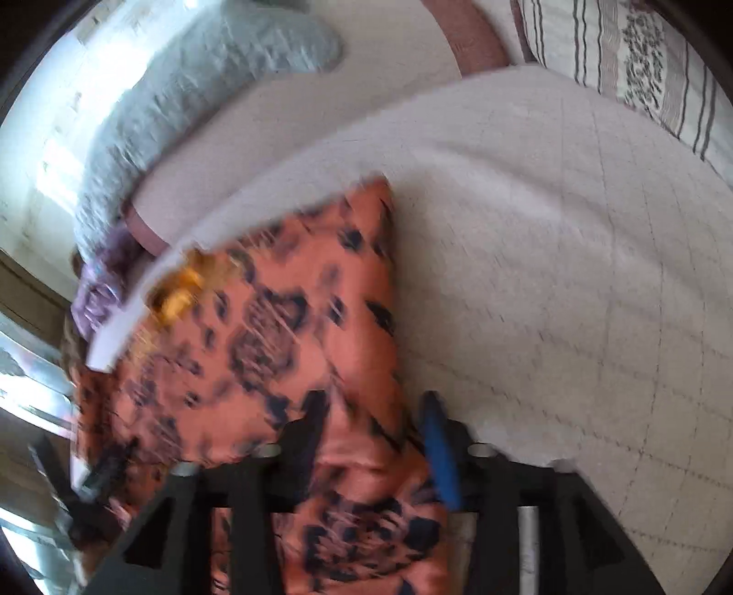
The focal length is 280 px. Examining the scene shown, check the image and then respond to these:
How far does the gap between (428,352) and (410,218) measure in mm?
104

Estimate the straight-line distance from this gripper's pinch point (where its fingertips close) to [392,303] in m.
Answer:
0.054

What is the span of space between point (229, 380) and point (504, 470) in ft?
0.618

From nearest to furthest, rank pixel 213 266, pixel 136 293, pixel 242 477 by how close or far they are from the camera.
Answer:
pixel 242 477, pixel 213 266, pixel 136 293

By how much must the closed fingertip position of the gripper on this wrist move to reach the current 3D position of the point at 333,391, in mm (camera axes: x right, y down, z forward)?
(-18, -2, 5)

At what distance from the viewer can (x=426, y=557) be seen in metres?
0.097

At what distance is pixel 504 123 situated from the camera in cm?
21.2

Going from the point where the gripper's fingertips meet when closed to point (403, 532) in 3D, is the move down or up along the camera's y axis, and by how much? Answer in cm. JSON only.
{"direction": "down", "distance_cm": 6.4}

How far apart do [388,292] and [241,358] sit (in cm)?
12.0

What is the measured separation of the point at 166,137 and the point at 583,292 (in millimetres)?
505

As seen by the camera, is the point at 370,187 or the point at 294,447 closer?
the point at 294,447

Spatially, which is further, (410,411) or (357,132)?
(357,132)

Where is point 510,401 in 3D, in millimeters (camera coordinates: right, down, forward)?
(67, 38, 118)

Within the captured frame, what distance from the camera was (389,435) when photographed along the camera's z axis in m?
0.119

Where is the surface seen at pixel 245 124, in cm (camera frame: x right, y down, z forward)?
(-18.4, -29.6, 32.3)

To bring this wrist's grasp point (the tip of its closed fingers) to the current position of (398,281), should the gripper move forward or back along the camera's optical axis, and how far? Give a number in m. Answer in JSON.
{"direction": "forward", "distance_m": 0.047}

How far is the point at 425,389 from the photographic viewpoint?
13.9 centimetres

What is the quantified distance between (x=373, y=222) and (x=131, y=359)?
37.8 cm

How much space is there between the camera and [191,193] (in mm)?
401

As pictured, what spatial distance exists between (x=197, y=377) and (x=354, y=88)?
41.3 centimetres

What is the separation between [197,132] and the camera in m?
0.305

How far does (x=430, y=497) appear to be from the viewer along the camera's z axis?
4.34 inches

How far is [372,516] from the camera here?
0.377ft

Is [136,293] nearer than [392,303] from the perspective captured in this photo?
No

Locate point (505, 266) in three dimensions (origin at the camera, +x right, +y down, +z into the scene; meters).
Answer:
(0.079, -0.031, 0.149)

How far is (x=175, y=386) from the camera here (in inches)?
8.64

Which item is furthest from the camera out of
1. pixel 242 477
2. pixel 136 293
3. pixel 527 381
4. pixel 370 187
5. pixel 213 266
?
pixel 136 293
